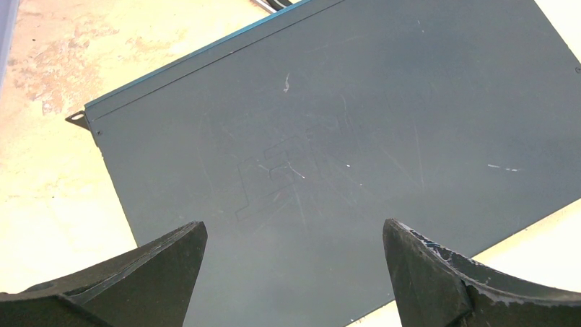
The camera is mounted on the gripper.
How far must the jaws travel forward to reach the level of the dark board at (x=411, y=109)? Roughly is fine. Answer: Roughly 16 cm ahead of the tips.
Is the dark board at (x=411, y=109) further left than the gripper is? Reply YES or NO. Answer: NO
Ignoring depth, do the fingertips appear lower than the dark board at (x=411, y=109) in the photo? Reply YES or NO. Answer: YES.
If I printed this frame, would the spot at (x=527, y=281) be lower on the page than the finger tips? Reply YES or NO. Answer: YES.
